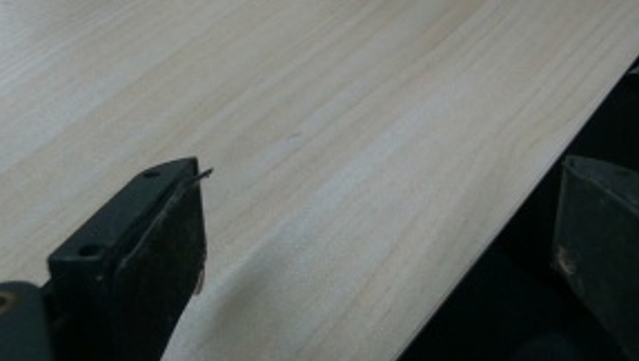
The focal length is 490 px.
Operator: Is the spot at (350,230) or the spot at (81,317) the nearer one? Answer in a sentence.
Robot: The spot at (81,317) is the nearer one.
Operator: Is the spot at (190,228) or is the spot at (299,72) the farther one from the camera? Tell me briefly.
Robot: The spot at (299,72), by depth.
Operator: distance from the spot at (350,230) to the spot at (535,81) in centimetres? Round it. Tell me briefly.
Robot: Roughly 7 cm in a straight line.
